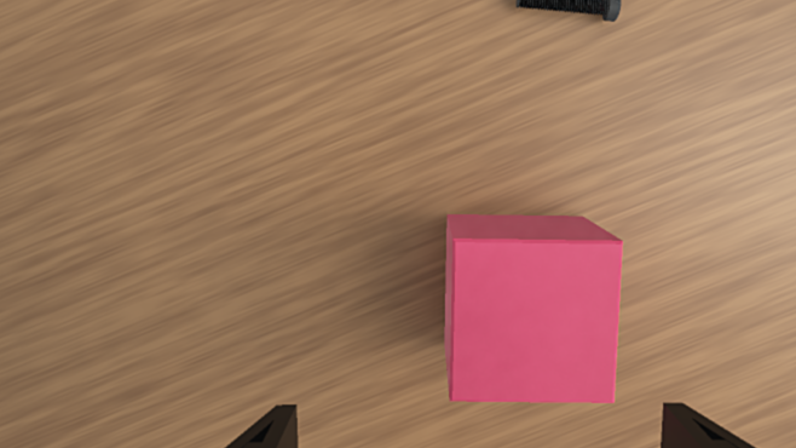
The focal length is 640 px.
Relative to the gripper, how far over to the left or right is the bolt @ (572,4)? For the bolt @ (572,4): 0.032 meters right.
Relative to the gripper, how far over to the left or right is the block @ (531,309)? For the block @ (531,309): 0.016 meters right.
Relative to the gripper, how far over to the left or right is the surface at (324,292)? For the surface at (324,292): 0.042 meters left.
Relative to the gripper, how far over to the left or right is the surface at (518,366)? For the surface at (518,366): 0.013 meters right.
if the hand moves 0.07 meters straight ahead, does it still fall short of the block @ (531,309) no
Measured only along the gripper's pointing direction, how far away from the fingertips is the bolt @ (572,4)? Approx. 0.079 meters.
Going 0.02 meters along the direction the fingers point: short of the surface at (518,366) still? yes
